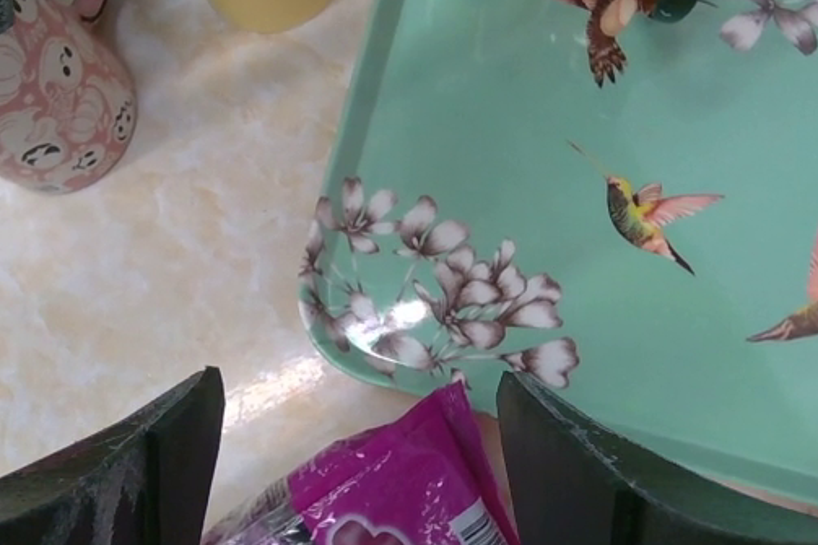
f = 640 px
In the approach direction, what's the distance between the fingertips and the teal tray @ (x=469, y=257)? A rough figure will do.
133 mm or so.
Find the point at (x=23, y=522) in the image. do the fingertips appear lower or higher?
In the image, the fingertips appear higher than the point at (x=23, y=522).
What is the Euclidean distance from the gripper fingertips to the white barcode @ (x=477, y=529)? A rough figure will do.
About 120 mm from the white barcode @ (x=477, y=529).
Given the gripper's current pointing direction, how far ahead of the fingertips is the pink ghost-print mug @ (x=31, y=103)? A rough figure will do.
About 156 mm.
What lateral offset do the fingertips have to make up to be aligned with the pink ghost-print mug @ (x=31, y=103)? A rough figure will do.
Approximately 142 mm to the left.
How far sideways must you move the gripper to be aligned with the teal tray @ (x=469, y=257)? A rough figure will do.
49 mm to the right, roughly.
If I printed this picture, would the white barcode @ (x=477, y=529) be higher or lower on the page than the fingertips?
In the picture, the white barcode @ (x=477, y=529) appears lower than the fingertips.
